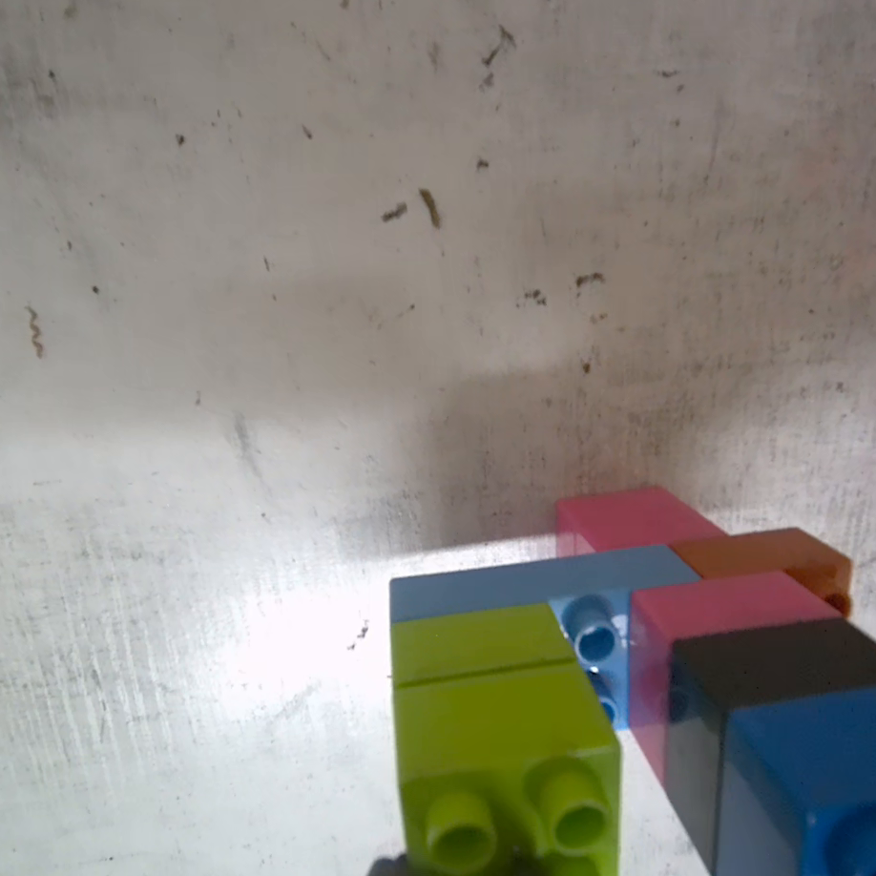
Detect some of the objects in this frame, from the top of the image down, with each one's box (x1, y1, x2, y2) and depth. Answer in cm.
1. pink toy block: [556, 487, 724, 556], 16.3 cm
2. pink toy block: [628, 573, 841, 782], 11.7 cm

